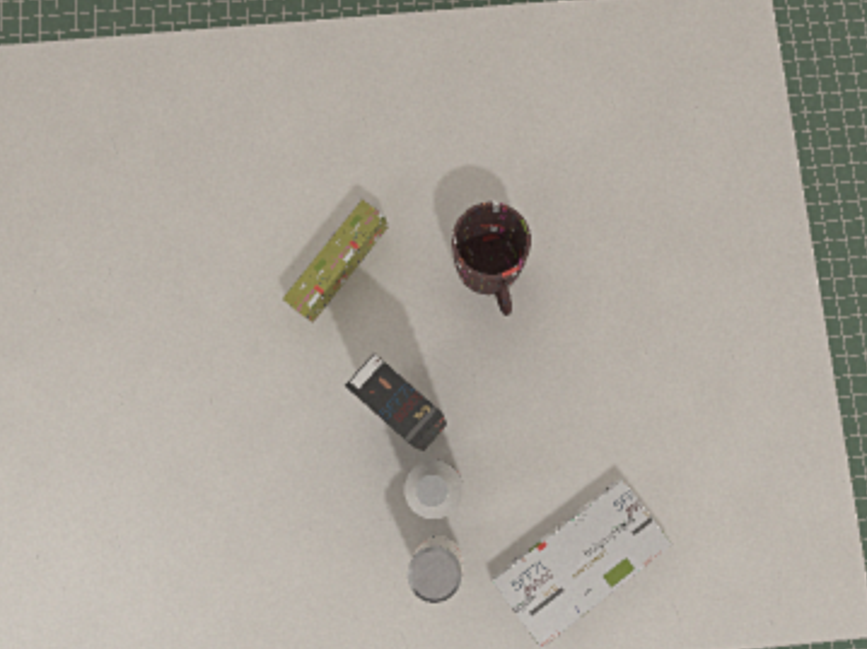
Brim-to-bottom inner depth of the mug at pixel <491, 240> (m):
0.10
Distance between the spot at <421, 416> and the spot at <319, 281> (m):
0.26
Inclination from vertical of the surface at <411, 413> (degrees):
90
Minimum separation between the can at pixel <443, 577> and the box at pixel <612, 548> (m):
0.04
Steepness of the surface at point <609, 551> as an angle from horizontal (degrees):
0
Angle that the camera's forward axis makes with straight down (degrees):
10
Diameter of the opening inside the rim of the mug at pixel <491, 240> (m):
0.08
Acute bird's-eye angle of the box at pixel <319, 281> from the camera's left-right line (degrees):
53
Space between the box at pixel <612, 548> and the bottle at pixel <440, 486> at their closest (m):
0.09
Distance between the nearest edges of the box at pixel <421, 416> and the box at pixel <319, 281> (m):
0.11
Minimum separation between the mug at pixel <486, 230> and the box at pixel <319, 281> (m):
0.09
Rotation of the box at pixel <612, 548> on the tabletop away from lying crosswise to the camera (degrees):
36
